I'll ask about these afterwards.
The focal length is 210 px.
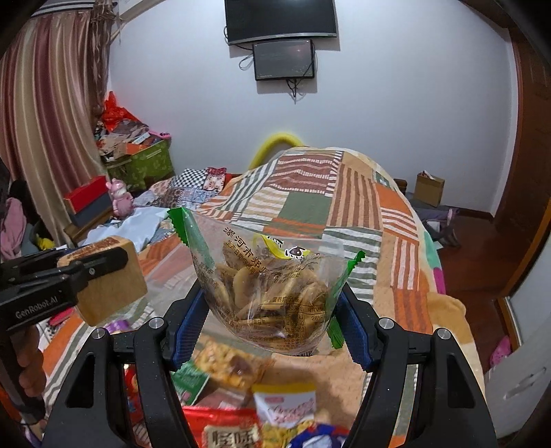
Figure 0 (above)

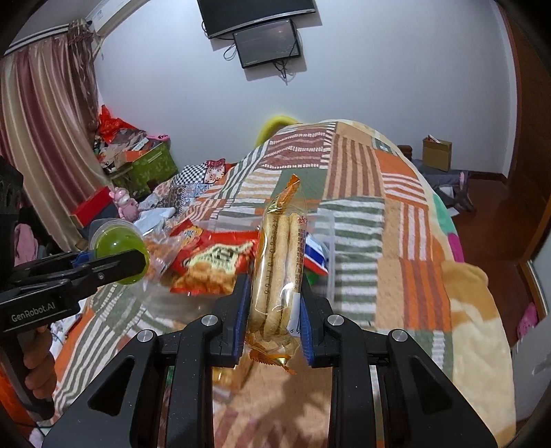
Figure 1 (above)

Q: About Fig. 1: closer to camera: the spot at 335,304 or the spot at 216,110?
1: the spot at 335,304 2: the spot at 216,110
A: 1
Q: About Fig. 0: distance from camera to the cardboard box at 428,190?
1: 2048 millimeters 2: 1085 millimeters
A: 2
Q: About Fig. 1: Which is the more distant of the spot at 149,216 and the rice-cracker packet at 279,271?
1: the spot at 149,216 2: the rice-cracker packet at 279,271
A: 1
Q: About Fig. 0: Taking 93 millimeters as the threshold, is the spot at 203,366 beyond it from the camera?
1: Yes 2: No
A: 1
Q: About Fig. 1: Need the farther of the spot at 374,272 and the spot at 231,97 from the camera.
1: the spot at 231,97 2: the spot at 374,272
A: 1
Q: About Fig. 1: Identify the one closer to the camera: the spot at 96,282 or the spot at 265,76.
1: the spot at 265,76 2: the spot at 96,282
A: 2
